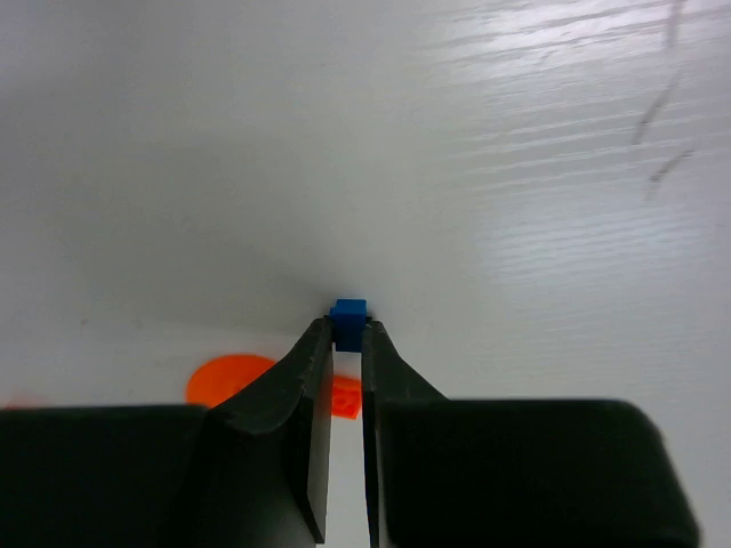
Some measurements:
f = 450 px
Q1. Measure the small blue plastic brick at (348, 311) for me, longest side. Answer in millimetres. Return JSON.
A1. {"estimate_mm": 17}

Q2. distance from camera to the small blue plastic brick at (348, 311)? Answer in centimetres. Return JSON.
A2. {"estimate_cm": 13.7}

